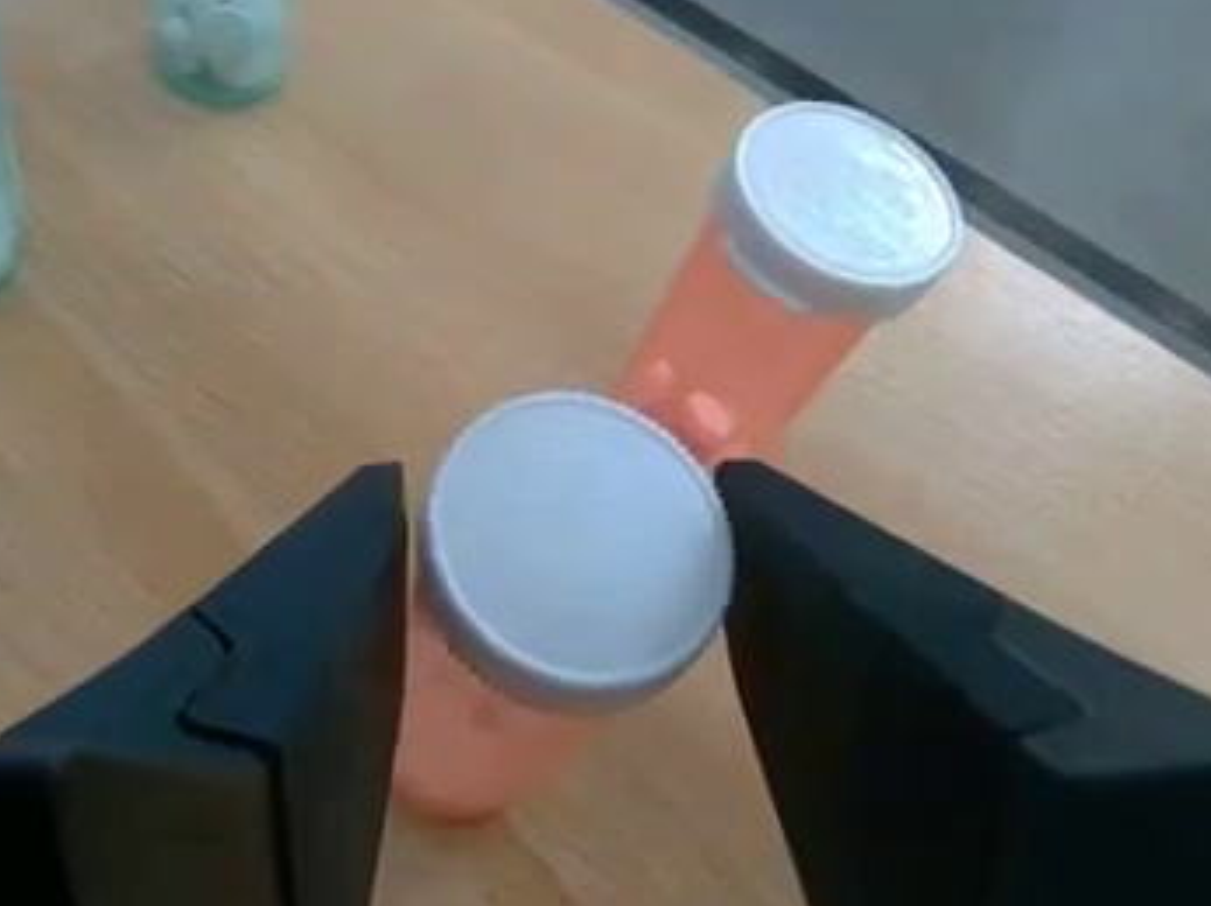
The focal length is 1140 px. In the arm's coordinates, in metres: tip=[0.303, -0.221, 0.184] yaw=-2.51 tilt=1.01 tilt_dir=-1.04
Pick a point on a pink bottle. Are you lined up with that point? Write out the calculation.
Pink bottle: pixel (551, 571)
Going straight down, the gripper lands at: (579, 506)
Error right in the image ≈ -0.006 m
Error up in the image ≈ -0.013 m
Image right, in the arm's axes = (cos(yaw), sin(yaw)) = (cos(-2.51), sin(-2.51)) = (-0.807, -0.590)
Image up, in the arm's axes = (-sin(yaw), cos(yaw)) = (0.590, -0.807)
Move = error right × image right + error up × image up = -0.006 × (-0.807, -0.590) + (-0.013) × (0.590, -0.807) = (-0.003, 0.014) m
Target = tip + move = (0.303, -0.221) + (-0.003, 0.014) = (0.300, -0.207) m
Length of the move = √((-0.003)² + 0.014²) = 0.014 m
Lined up (within 0.02 m)? 0.014 < 0.02, so yes
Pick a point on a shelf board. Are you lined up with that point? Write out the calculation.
Shelf board: pixel (134, 487)
Going straight down, the gripper lands at: (579, 506)
Error right in the image ≈ -0.049 m
Error up in the image ≈ 0.021 m
Image right, in the arm's axes = (cos(yaw), sin(yaw)) = (cos(-2.51), sin(-2.51)) = (-0.807, -0.590)
Image up, in the arm's axes = (-sin(yaw), cos(yaw)) = (0.590, -0.807)
Move = error right × image right + error up × image up = -0.049 × (-0.807, -0.590) + 0.021 × (0.590, -0.807) = (0.052, 0.012) m
Target = tip + move = (0.303, -0.221) + (0.052, 0.012) = (0.355, -0.209) m
Length of the move = √(0.052² + 0.012²) = 0.053 m
Lined up (within 0.02 m)? 0.053 ≥ 0.02, so no
